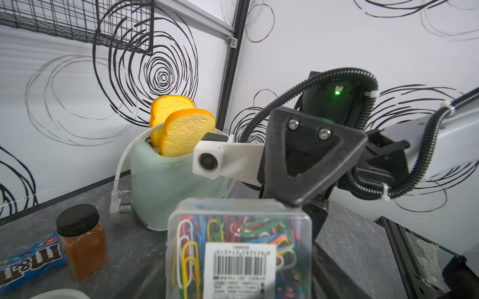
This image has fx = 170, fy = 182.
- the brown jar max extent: 4.2 inches
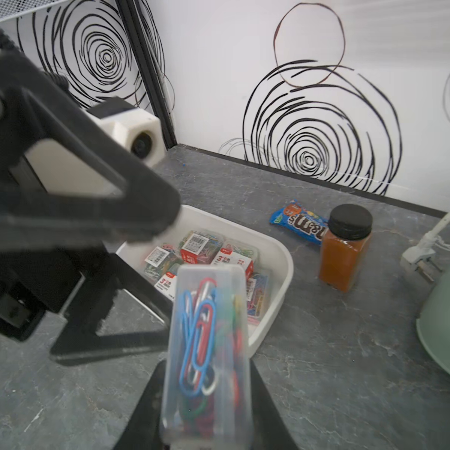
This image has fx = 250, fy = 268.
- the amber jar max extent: 4.1 inches
